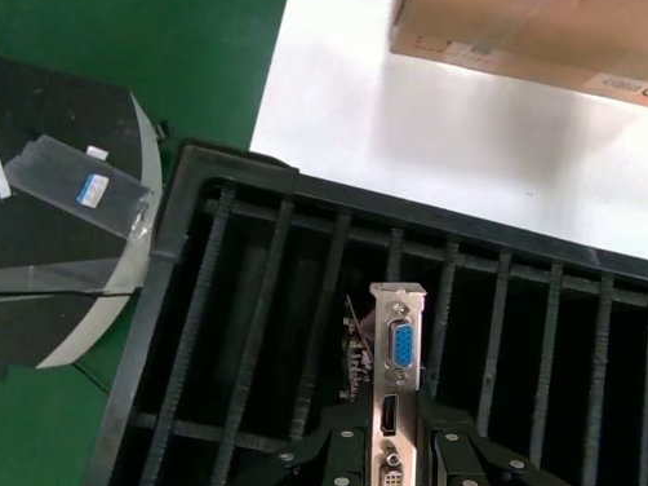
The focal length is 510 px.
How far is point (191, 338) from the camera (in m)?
0.321
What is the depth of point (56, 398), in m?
1.013
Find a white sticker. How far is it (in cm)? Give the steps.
Position in the image: (96, 184)
Opposite edges: (85, 205), (100, 175)
Size in the image = sqrt((100 - 85)^2 + (205 - 175)^2) = 34 px
Actual size ≈ 5.8 cm
Depth = focal length * actual size / size in the image = 510 * 5.8 / 34 = 87.0 cm
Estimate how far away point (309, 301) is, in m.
0.412
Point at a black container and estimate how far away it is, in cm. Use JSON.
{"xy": [620, 370], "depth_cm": 37.5}
